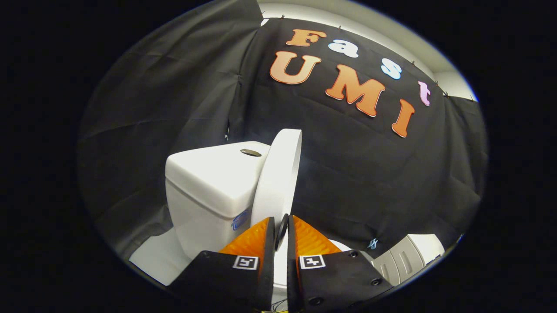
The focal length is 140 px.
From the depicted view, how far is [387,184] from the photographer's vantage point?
0.928 metres

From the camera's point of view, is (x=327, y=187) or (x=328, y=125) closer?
(x=328, y=125)

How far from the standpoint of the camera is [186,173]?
0.499 ft

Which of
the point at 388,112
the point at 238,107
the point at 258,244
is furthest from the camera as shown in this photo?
the point at 238,107

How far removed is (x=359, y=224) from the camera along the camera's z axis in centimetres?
107.4

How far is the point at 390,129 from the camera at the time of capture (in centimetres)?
83.2

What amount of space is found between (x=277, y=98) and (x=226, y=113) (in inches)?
16.72

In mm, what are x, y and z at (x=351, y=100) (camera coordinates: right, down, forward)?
(495, -511, 852)

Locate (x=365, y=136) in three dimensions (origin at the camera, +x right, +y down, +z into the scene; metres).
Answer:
(0.595, -0.214, 0.896)

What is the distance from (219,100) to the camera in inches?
36.13

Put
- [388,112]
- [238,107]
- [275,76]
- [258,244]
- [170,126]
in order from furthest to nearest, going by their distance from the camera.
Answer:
1. [238,107]
2. [275,76]
3. [388,112]
4. [170,126]
5. [258,244]

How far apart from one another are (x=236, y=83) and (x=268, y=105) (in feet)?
1.250

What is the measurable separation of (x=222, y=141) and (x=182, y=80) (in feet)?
2.160

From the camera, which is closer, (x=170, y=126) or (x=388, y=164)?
(x=170, y=126)

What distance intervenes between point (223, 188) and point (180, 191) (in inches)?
3.29

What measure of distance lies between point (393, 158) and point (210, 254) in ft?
4.015

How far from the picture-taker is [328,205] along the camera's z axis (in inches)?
42.76

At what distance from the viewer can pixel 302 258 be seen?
0.067 metres

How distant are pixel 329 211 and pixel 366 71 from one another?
1.377 metres

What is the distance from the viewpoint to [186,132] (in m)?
0.807

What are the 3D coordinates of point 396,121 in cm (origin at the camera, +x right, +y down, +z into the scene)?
(87.7, -36.8, 80.0)

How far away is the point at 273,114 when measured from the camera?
3.344ft

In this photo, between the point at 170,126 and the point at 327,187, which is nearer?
the point at 170,126
